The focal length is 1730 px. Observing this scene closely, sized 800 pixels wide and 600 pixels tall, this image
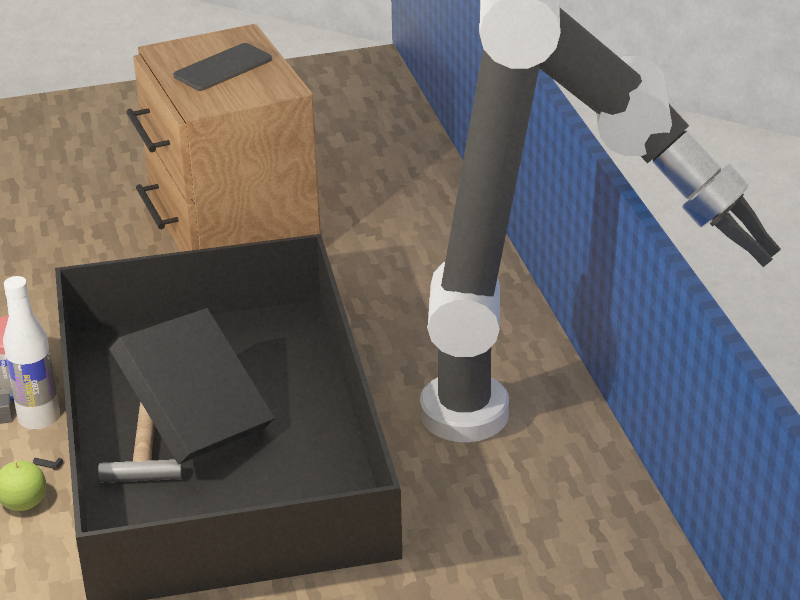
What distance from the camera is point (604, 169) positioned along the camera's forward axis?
2.32 m

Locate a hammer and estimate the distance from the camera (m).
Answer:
(141, 459), 2.349 m

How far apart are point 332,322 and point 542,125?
0.42 m

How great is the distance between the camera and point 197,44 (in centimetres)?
279.6

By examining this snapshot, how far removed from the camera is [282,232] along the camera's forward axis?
275.9 centimetres

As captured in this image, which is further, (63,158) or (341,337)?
(63,158)

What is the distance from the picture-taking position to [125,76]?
4982 millimetres

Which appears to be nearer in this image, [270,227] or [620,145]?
[620,145]

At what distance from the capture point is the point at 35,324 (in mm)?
2378

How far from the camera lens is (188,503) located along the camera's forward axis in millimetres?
2312

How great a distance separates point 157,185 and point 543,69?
0.91m

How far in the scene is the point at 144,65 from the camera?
275.7cm

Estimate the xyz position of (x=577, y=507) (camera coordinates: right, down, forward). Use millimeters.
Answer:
(235, 274, 2293)

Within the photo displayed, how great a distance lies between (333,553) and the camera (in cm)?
219.0

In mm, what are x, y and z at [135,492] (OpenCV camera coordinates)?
(-356, 259, 2333)

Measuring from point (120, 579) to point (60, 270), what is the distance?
1.965 feet

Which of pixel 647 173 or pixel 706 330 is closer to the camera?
pixel 706 330

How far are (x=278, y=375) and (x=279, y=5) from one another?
2.89 m

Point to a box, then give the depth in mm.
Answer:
(191,384), 2364 mm
